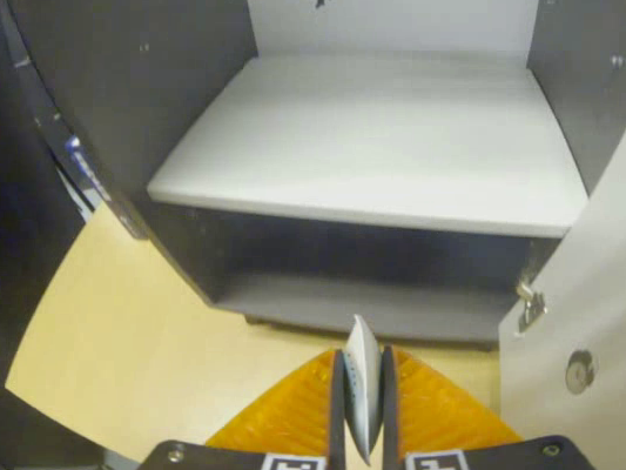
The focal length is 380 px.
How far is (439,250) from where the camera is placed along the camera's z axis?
435 mm

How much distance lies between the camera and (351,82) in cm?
37.4

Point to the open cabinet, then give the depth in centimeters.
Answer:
(368, 145), 30.1 centimeters

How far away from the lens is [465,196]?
254 mm

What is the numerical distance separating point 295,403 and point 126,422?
514 millimetres

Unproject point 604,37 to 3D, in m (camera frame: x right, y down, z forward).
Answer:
(0.201, -0.159, 0.178)

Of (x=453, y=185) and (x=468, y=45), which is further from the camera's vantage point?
(x=468, y=45)

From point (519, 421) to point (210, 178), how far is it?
13.52 inches

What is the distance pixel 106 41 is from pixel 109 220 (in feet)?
2.023

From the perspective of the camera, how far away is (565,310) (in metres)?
0.216

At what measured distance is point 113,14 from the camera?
0.211 m

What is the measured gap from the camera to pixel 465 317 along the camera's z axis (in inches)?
14.90

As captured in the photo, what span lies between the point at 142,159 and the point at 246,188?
0.318 feet

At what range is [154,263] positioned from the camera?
2.148 feet

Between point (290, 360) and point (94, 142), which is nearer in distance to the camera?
point (94, 142)

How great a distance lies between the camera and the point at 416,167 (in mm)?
279

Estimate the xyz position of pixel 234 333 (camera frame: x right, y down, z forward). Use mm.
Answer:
(-119, 166, 547)

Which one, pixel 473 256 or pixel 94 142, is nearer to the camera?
pixel 94 142
